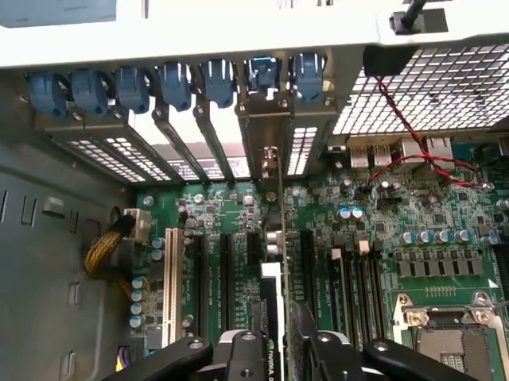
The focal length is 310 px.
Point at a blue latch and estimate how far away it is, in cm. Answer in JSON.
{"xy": [176, 89], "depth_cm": 13.9}
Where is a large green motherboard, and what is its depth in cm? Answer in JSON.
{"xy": [355, 293], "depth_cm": 23.0}
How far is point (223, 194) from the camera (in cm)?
25.4
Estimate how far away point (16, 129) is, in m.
0.145
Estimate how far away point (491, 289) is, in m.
0.226
